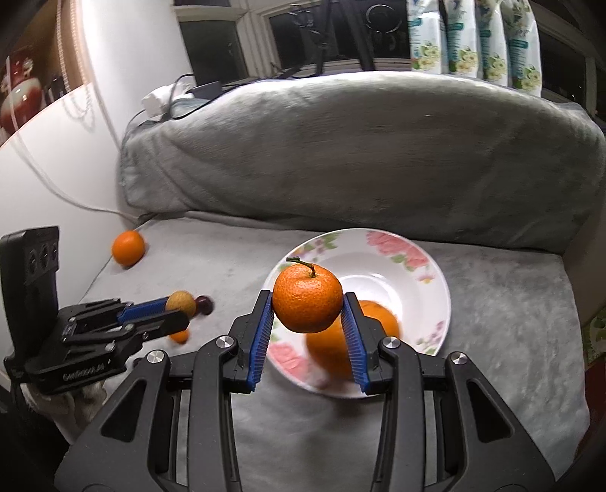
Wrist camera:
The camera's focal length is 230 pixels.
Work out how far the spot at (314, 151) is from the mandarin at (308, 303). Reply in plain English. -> approx 0.18 metres
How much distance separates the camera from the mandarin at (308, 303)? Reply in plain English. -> Estimated at 0.10 metres.
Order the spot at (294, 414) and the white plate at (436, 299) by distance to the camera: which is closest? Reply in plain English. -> The spot at (294, 414) is closest.
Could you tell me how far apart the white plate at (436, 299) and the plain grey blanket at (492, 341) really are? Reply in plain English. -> 0.08 metres
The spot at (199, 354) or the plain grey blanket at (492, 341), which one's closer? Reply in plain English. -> I'd say the spot at (199, 354).
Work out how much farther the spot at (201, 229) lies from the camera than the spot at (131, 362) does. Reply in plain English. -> Around 0.18 metres, I think.
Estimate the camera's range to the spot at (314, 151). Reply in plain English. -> It's roughly 0.23 metres from the lens.
